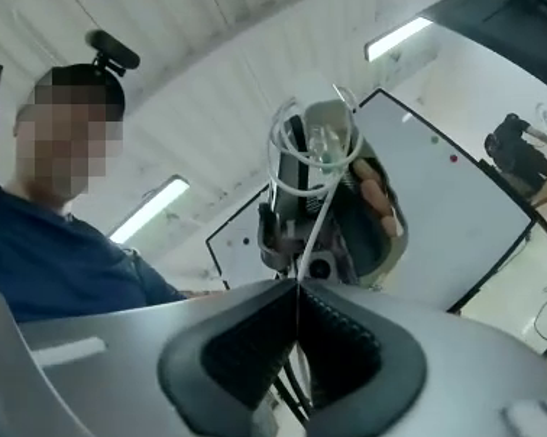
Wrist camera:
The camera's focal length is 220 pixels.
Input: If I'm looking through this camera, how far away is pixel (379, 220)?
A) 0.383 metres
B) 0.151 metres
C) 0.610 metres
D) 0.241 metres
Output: B)
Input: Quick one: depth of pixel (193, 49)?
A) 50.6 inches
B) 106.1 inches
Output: A)
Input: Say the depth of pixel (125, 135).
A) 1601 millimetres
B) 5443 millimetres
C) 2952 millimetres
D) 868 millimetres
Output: A)
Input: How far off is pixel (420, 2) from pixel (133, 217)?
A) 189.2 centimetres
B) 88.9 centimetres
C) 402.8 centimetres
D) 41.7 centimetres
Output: C)
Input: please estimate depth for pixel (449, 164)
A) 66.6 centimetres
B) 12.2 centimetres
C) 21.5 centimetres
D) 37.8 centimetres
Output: A)
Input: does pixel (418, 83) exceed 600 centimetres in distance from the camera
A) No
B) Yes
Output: A)
